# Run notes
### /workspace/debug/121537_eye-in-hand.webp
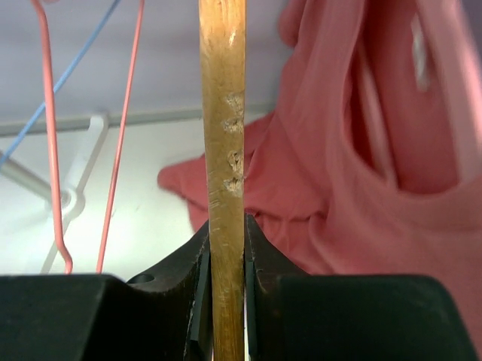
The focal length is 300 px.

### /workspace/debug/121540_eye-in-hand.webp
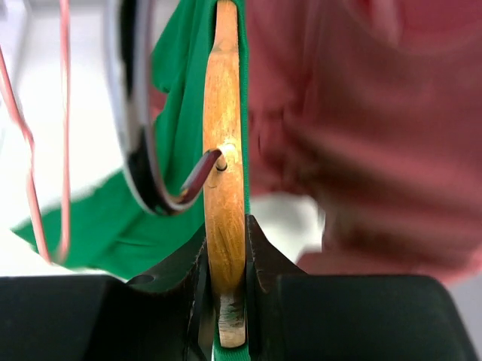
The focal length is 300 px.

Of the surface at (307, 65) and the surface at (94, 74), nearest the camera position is the surface at (307, 65).
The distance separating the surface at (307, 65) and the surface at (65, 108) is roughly 37.3 centimetres.
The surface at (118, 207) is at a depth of 44.0 centimetres.
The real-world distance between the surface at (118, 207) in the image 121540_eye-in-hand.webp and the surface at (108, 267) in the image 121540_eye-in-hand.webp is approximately 8.8 centimetres.
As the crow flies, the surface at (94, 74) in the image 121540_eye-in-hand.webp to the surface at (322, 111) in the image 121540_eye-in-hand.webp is 38.2 centimetres.
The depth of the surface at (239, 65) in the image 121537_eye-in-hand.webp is 7.8 centimetres.
